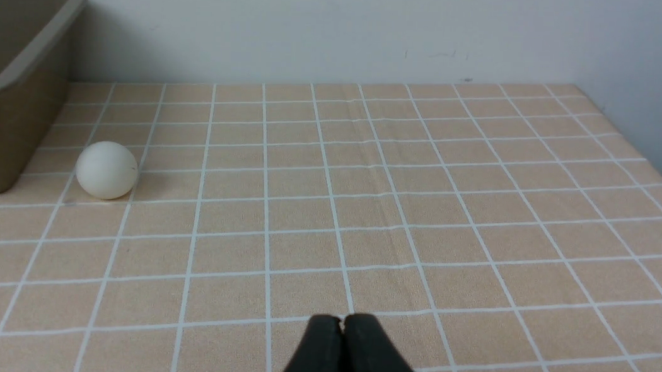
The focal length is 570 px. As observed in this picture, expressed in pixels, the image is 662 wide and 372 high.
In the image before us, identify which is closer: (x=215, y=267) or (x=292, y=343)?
(x=292, y=343)

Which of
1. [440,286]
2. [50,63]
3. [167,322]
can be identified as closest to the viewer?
[167,322]

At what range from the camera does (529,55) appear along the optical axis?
56.7cm

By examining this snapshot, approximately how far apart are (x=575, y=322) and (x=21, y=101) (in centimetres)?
37.9

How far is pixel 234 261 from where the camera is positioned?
360 mm

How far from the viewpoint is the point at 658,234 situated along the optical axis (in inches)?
15.42

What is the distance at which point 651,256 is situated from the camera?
1.224ft

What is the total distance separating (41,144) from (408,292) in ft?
1.074

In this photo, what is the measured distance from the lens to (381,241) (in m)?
0.379

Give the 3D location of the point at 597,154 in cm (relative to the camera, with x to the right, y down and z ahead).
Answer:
(21.7, -2.5, 47.3)

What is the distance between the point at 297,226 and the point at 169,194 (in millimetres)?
102

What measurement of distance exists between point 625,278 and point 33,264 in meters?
0.368

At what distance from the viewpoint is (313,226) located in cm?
39.1

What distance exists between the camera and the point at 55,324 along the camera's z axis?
1.033 feet

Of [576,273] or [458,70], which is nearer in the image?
[576,273]

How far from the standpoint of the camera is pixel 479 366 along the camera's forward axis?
0.297m

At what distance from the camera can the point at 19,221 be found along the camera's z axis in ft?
1.278

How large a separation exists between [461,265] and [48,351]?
24.3cm

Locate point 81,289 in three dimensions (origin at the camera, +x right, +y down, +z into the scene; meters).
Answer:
(-0.148, 0.061, 0.338)

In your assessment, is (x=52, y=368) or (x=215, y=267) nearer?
(x=52, y=368)

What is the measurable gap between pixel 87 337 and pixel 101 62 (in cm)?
33.5

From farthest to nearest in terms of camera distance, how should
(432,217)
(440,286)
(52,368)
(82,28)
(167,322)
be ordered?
(82,28), (432,217), (440,286), (167,322), (52,368)

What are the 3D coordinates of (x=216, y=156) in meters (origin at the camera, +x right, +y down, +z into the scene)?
(-0.093, -0.024, 0.463)
